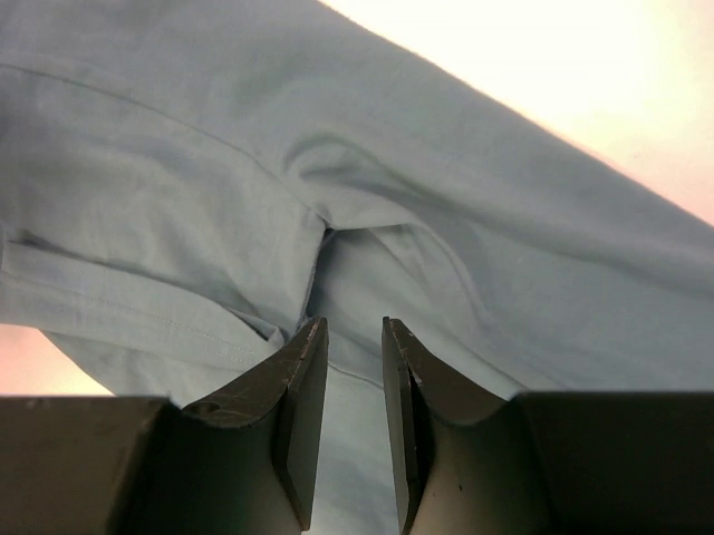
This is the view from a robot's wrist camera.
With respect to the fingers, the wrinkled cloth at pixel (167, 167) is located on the left.
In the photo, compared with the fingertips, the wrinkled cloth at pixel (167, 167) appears higher.
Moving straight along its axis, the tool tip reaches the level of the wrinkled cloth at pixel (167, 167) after 115 mm.
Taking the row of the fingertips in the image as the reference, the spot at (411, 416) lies below it.
